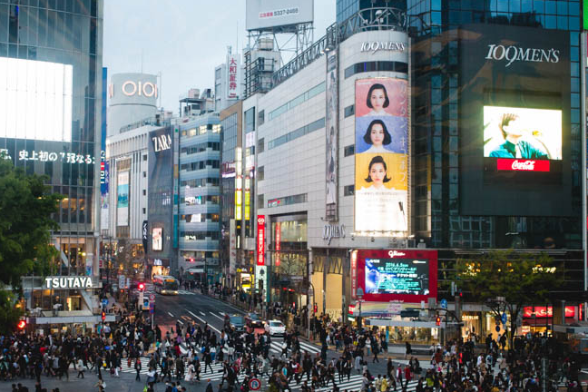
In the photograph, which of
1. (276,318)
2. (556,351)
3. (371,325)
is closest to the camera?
(556,351)

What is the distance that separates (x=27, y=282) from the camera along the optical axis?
56.0 m

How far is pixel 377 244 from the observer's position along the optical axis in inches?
2488

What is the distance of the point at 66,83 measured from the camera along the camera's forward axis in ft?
200

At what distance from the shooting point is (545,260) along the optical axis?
62653 millimetres

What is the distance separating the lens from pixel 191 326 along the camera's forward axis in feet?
171

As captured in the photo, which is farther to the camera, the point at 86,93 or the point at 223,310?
the point at 223,310

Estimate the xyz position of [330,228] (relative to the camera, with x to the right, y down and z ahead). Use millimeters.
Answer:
(3231, 2862, 67857)

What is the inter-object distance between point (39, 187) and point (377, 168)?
126 ft

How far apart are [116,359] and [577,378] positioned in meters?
23.4

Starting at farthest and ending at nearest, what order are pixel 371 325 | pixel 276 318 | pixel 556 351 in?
pixel 276 318
pixel 371 325
pixel 556 351

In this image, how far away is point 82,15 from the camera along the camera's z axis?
203 ft

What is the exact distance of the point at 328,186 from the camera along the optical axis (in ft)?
227

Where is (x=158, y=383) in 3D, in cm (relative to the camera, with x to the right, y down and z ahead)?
(-685, 946, 3799)

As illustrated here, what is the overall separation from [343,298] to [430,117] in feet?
55.1

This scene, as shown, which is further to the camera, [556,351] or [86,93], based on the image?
[86,93]

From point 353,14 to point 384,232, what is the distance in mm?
22846

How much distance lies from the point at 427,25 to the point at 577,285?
2546 cm

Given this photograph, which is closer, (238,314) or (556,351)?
(556,351)

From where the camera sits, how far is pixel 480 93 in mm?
62925

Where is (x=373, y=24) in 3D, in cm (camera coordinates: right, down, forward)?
(656, -1421, 6353)

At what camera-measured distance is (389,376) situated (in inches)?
1487

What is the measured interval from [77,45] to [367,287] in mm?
30686
